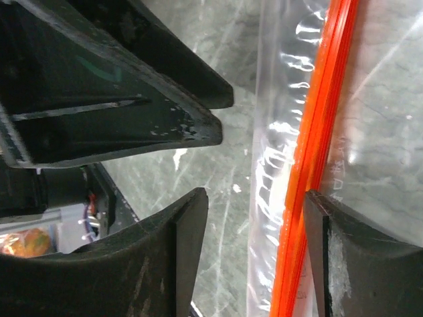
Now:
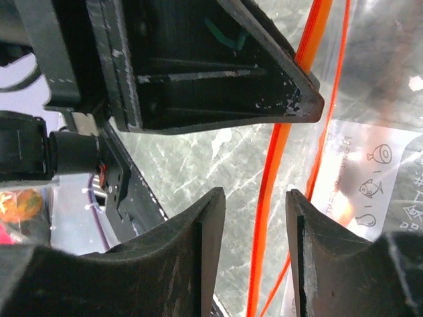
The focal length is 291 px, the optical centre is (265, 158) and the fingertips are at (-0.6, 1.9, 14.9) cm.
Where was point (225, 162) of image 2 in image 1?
[185, 173]
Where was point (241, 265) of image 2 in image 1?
[208, 268]
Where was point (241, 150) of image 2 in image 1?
[196, 159]
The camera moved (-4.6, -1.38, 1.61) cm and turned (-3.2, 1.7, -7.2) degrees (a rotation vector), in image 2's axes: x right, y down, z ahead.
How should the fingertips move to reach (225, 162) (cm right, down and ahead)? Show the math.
Match in image 1: (185, 173)
Lens distortion: small
Corrected for the turn = (185, 173) rotated by (3.2, -1.7, 7.2) degrees = (175, 146)
Shift in x = 175 - 225 = -50 px
Pixels from centre = 175 - 265 = -90 px
Depth = (focal length · move right - pixels from centre · move ahead) / shift = (291 · (-4.6) - (-90) · 1.61) / (-50) = (-1338.6 - (-144.9)) / (-50) = -1193.7 / (-50) = 23.9 cm
Right of the camera = (x - centre x) · depth / focal length = (225 - 265) · 23.9 / 291 = -3.3 cm
Down from the camera = (y - centre y) · depth / focal length = (162 - 158) · 23.9 / 291 = 0.3 cm
From the fingertips = (right, down, depth) - fingertips = (-3.3, 0.3, 23.9) - (-0.6, 1.9, 14.9) = (-2.7, -1.6, 9.0) cm
Would the fingertips close on that exact spot? no
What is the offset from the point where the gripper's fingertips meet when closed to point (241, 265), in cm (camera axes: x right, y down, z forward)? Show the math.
Match in image 1: (208, 268)
Lens distortion: small
Corrected for the turn = (208, 268) rotated by (3.2, -1.7, 7.2) degrees = (188, 242)
Shift in x = 188 - 241 = -53 px
Pixels from centre = 188 - 265 = -77 px
Depth = (focal length · move right - pixels from centre · move ahead) / shift = (291 · (-4.6) - (-77) · 1.61) / (-53) = (-1338.6 - (-123.97)) / (-53) = -1214.63 / (-53) = 22.9 cm
Right of the camera = (x - centre x) · depth / focal length = (241 - 265) · 22.9 / 291 = -1.9 cm
Down from the camera = (y - centre y) · depth / focal length = (265 - 158) · 22.9 / 291 = 8.4 cm
From the fingertips = (right, down, depth) - fingertips = (-1.9, 8.4, 22.9) - (-0.6, 1.9, 14.9) = (-1.3, 6.5, 8.0) cm
Would the fingertips close on that exact spot? no
